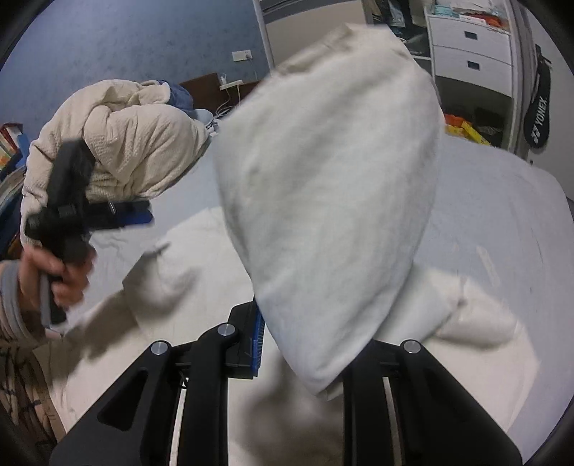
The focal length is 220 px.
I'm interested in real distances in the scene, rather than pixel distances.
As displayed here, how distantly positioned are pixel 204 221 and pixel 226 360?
0.362 m

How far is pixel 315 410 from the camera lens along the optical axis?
155 millimetres

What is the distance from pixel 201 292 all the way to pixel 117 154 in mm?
574

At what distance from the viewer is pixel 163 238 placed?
0.367 m

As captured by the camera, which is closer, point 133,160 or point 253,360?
point 253,360

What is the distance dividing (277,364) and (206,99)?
1608 mm

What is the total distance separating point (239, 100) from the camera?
126.3cm

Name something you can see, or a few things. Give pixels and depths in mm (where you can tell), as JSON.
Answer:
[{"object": "bundled cream blanket", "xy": [126, 143], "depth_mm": 524}, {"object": "black racket bag", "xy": [537, 118]}]

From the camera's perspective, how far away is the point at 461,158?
0.433 m

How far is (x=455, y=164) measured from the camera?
1.391ft

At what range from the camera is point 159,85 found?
711mm

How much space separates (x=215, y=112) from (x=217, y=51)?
54.0 cm

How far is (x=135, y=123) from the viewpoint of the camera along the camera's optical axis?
54.2cm

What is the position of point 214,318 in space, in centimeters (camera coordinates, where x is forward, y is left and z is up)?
(25.8, 9.2, -10.8)

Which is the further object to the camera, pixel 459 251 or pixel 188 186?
pixel 188 186

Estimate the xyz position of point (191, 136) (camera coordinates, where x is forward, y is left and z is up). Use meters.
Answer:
(0.765, 0.378, 0.394)

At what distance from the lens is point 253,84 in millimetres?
1132
